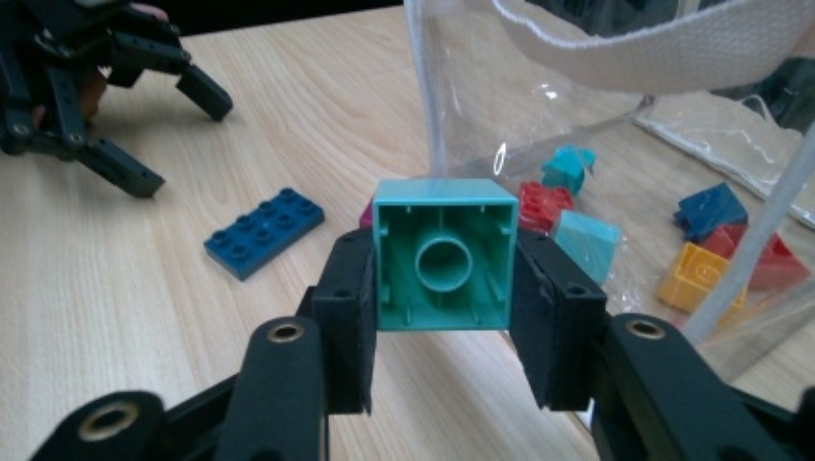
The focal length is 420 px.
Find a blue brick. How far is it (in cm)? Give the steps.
Pixel: (245, 244)
Opposite edges: (220, 262), (306, 198)
Size in the image = sqrt((306 - 220)^2 + (262 - 198)^2) = 107 px
True size: about 6.1 cm
Distance = focal length * true size / size in the image = 420 * 6.1 / 107 = 23.9 cm
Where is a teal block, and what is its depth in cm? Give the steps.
Pixel: (587, 237)
Opposite edges: (554, 234), (611, 256)
Size in the image = sqrt((611 - 554)^2 + (256 - 234)^2) = 61 px
True size: about 3.0 cm
Distance = focal length * true size / size in the image = 420 * 3.0 / 61 = 20.7 cm
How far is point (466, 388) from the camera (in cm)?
19.2
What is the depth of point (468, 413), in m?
0.18
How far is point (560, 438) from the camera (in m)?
0.18
